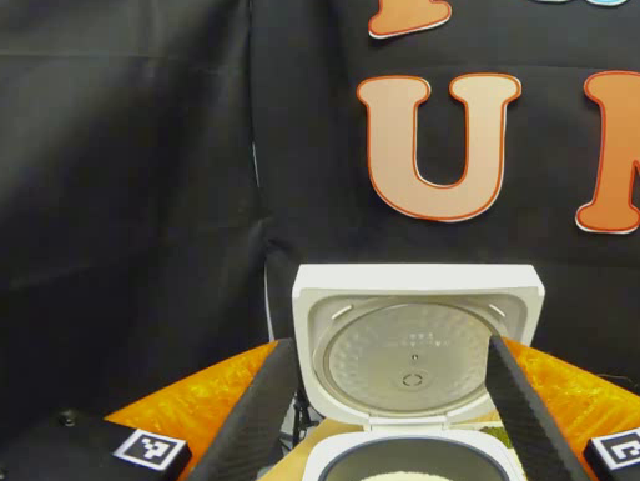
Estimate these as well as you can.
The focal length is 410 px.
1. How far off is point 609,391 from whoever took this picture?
Approximately 90mm.
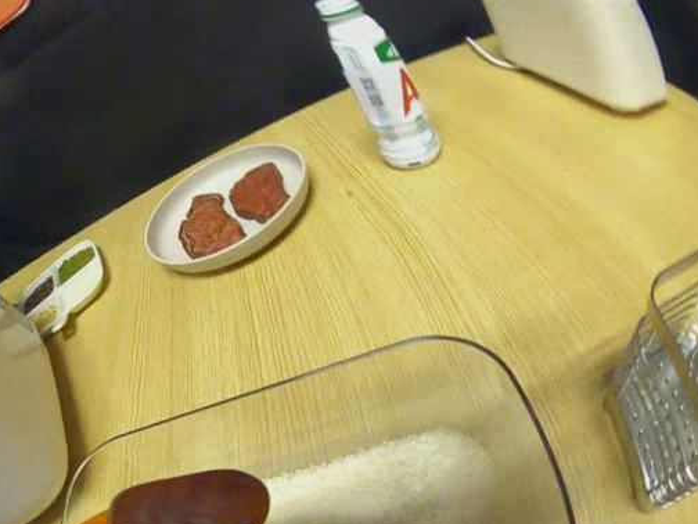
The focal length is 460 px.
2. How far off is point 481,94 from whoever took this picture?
Approximately 495mm.
